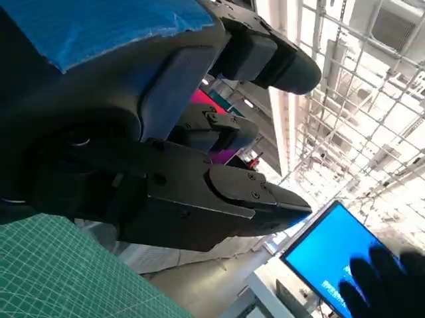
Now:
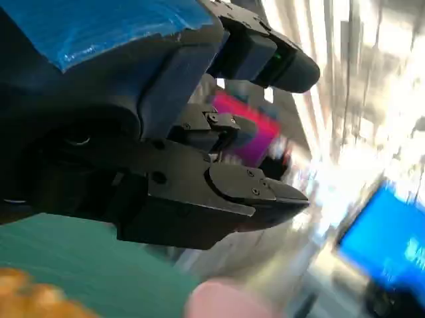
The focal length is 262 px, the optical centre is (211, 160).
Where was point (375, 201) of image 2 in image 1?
[326, 220]
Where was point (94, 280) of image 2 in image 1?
out of view
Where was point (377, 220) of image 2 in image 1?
[325, 238]
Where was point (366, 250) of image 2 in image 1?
[309, 266]
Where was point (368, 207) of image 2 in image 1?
[319, 224]
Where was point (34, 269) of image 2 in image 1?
out of view
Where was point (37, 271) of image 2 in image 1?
out of view
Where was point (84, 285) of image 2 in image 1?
out of view
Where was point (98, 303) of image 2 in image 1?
out of view
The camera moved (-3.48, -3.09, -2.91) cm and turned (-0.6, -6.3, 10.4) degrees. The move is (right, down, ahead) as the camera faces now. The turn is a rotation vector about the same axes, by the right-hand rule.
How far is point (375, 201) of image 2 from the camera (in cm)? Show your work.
Same point in image 1: (326, 220)
Lens distortion: small
With the camera's turn undone = (326, 220) rotated by (0.6, 6.3, -10.4) degrees = (371, 195)
Parallax in y = 195 - 201 = -6 px, too small to triangulate
Depth by eye ≈ 102.9 cm
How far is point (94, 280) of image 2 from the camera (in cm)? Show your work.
Same point in image 1: out of view, so can't triangulate
Depth by eye ≈ 31.5 cm
